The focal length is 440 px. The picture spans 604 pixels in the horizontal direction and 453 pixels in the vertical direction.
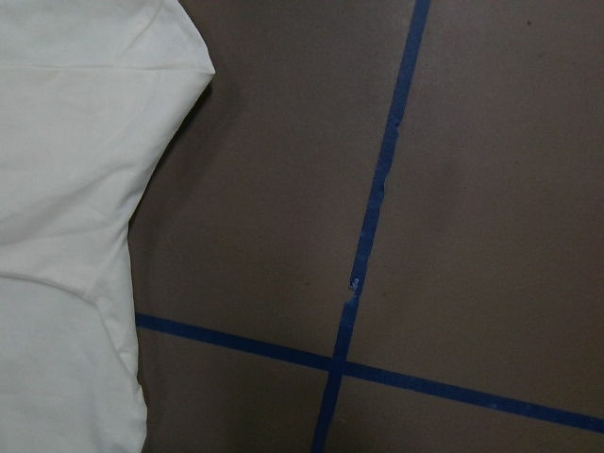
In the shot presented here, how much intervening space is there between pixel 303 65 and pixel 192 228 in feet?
0.463

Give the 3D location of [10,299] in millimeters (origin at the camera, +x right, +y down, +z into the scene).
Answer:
(-213, 54, 317)

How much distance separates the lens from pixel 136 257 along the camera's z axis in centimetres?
31.6

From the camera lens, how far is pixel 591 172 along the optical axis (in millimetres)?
302

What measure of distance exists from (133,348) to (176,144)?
5.89 inches

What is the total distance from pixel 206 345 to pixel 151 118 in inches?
6.53

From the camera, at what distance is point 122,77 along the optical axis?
31.7 centimetres

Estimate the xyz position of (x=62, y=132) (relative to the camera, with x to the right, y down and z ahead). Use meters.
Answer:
(-0.175, -0.067, 0.318)

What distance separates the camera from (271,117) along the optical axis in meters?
0.311

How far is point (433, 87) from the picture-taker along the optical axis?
306 millimetres

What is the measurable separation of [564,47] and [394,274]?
198mm

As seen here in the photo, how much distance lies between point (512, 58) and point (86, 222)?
1.064 feet

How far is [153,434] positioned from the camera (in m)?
0.312

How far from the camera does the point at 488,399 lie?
0.996 ft

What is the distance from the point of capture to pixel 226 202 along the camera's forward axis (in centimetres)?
31.2

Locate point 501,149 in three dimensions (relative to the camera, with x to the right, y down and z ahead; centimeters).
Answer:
(13.8, -5.3, 30.4)

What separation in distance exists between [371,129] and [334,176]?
0.137ft

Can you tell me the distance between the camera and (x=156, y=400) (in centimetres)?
31.2
